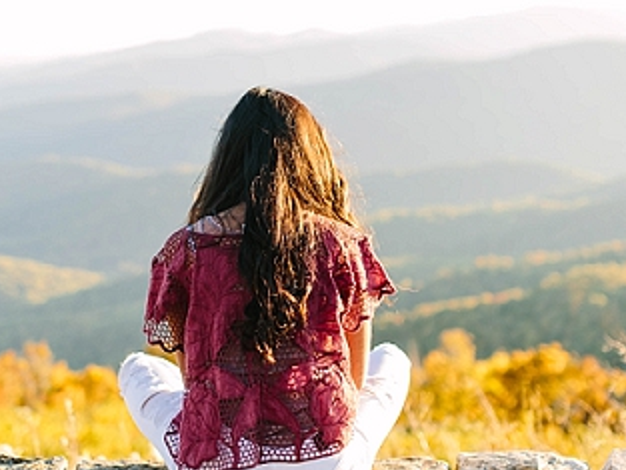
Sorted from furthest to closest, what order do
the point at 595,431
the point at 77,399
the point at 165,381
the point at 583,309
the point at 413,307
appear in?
1. the point at 413,307
2. the point at 583,309
3. the point at 77,399
4. the point at 595,431
5. the point at 165,381

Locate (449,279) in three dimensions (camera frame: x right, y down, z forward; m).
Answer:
(6.10, 1.97, 45.76)

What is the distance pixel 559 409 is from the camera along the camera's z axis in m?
8.28

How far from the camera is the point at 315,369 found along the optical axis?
2676 millimetres

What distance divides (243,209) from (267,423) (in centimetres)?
56

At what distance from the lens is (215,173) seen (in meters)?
2.74

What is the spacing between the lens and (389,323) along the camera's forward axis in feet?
109

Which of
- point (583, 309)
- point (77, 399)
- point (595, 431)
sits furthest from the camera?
point (583, 309)

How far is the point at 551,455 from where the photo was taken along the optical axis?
3077 millimetres

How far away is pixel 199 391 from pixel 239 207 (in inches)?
19.7

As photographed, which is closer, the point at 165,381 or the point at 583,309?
the point at 165,381

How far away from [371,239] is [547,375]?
7.54 meters

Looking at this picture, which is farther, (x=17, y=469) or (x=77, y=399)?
(x=77, y=399)

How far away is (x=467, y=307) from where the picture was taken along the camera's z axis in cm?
3162

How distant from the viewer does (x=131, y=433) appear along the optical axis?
6.52 m

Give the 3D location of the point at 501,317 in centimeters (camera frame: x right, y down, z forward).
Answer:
(549, 239, 2986)

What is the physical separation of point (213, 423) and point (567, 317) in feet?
86.6

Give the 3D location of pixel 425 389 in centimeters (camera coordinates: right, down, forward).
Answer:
(117, 162, 1075)

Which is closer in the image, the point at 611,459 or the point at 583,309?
the point at 611,459

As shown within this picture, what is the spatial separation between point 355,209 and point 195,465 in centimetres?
87

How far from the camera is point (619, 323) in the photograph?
87.7ft

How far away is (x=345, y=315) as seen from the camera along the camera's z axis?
2.77 meters

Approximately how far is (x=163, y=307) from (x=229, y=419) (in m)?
0.35
